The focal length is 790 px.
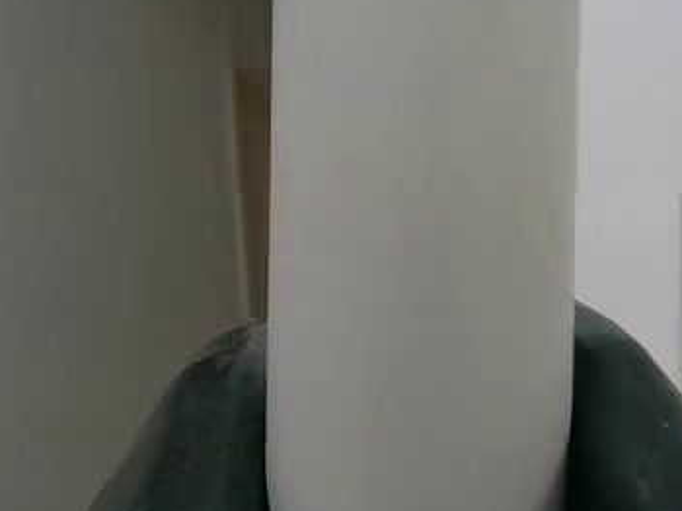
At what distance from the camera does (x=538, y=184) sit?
0.062 meters

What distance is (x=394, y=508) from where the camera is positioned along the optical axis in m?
0.060

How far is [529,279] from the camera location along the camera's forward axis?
0.062 meters

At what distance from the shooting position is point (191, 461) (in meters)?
0.060

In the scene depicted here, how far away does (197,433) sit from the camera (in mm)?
63

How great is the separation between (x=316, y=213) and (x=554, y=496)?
30mm

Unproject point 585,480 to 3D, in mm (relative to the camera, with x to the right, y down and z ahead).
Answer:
(19, 18, 62)

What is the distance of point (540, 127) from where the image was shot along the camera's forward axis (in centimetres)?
6.2

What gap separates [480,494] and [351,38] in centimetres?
3.6

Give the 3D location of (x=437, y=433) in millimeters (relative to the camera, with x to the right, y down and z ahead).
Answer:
(7, 14, 60)

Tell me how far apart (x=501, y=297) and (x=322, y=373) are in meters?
0.015

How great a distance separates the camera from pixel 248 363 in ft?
0.233

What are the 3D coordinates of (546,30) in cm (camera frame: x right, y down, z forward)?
(1.6, -1.7, 6.2)

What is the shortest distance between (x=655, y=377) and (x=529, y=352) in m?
0.013

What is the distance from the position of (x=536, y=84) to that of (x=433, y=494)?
32 millimetres

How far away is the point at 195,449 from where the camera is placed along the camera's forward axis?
0.201 feet

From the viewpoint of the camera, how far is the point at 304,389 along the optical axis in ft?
0.206
